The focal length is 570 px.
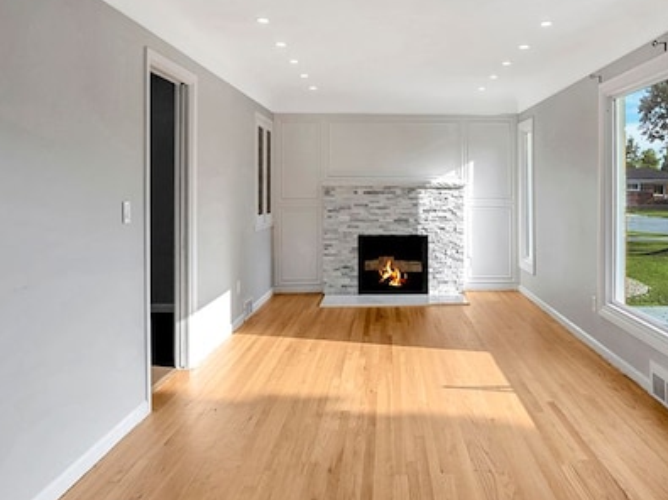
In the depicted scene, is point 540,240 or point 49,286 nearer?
point 49,286

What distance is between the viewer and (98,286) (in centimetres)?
302

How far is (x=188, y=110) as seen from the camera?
14.1 feet

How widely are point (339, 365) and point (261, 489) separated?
182 centimetres

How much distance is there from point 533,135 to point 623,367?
126 inches

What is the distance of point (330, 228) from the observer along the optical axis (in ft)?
24.1

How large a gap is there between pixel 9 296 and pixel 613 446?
9.27 feet

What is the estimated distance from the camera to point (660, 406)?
10.8 ft

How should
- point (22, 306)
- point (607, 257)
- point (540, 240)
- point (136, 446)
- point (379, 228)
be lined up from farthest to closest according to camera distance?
point (379, 228) → point (540, 240) → point (607, 257) → point (136, 446) → point (22, 306)

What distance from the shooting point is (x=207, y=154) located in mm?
4706

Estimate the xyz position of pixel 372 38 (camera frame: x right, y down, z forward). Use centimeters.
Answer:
(31, -163, 426)

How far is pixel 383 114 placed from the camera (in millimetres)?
7280

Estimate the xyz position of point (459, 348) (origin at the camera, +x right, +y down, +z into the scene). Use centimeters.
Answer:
(107, 83, 475)

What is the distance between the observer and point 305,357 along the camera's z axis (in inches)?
185

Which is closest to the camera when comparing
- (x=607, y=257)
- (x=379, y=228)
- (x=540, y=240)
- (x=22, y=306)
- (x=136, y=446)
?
(x=22, y=306)

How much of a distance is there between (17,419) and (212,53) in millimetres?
3211

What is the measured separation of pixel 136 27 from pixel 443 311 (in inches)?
166

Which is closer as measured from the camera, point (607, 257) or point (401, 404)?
point (401, 404)

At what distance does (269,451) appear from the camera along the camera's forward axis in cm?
301

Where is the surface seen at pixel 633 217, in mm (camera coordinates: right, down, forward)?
(2250, -246, 4005)

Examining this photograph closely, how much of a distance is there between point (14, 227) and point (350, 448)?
1.83 meters

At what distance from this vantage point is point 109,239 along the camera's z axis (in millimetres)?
3098

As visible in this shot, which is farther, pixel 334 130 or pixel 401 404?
pixel 334 130
